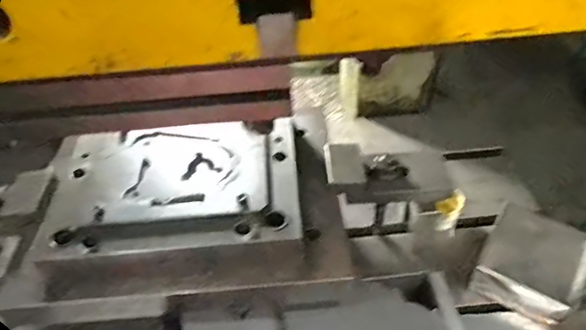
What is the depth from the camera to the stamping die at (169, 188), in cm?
61.6
